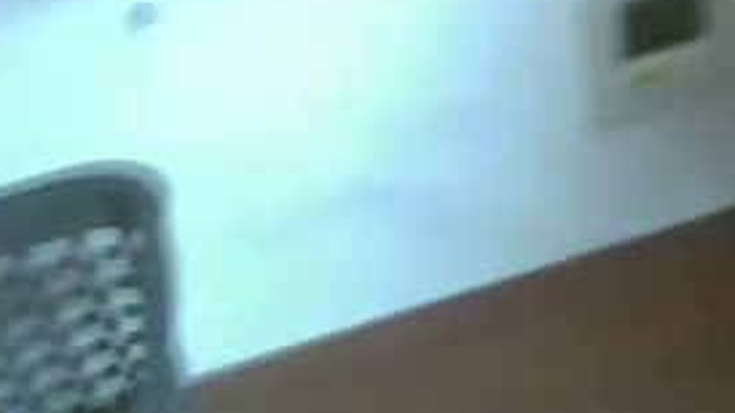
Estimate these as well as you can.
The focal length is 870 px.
<question>camera to pixel column 60, row 65 distance pls
Use centimetres. Just the number.</question>
<answer>65</answer>
<question>Pick the farther one: pixel column 283, row 65 or pixel column 578, row 170.</question>
<answer>pixel column 578, row 170</answer>
<question>Note to self: check how much farther pixel column 502, row 333 is from the camera than pixel column 25, row 344. Use centimetres. Just the number.</question>
<answer>17</answer>
<question>Please report the distance between the lens and pixel column 183, row 299. Use centimetres. Just the number.</question>
<answer>76</answer>
<question>What depth would a depth sensor at the camera report for pixel column 218, row 229, in centimetres? Just the number.</question>
<answer>74</answer>
<question>How far is pixel column 218, row 229 located from pixel column 283, row 65, in centimetres? Just the number.</question>
<answer>15</answer>
